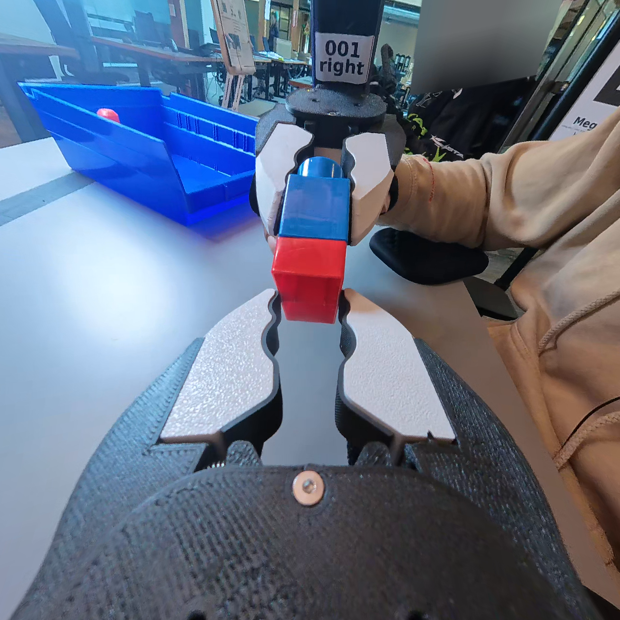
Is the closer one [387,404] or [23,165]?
[387,404]

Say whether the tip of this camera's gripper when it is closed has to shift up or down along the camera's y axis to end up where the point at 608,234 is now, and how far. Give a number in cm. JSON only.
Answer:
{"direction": "up", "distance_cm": 6.1}

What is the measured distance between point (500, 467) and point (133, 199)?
1.571 feet

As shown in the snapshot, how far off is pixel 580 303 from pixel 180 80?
14.895ft

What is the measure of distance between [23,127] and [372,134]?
77.9 cm

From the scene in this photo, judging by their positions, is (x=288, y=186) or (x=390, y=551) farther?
(x=288, y=186)

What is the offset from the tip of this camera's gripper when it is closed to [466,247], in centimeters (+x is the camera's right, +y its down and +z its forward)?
(24.3, -8.8, 25.8)

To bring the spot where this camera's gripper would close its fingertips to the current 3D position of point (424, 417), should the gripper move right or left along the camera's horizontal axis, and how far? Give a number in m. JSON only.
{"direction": "right", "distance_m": 0.030}

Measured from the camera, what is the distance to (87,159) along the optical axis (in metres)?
0.373

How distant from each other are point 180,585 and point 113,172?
18.56 inches

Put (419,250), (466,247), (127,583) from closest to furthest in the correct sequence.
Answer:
1. (127,583)
2. (419,250)
3. (466,247)

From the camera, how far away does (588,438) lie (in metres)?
0.199

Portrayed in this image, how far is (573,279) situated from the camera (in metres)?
0.256

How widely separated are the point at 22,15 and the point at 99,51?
1.441 m

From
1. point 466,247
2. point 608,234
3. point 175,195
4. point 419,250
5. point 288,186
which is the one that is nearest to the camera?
point 288,186

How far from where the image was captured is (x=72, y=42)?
2.595 metres

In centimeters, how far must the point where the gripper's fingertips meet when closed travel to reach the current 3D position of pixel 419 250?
28.3

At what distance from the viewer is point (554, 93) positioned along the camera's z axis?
658mm

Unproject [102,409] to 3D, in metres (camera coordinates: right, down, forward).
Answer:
(-0.139, 0.067, 0.174)

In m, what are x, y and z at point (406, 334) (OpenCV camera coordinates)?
(0.036, 0.009, 0.096)

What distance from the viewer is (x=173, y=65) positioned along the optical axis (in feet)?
8.380

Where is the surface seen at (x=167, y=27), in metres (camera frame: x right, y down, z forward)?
(-2.202, -4.377, 4.027)

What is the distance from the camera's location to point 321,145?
7.57 inches

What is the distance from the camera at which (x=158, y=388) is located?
0.074 m

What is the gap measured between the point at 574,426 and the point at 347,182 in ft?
0.879

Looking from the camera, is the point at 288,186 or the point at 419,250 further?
the point at 419,250

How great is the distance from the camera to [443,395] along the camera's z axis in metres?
0.073
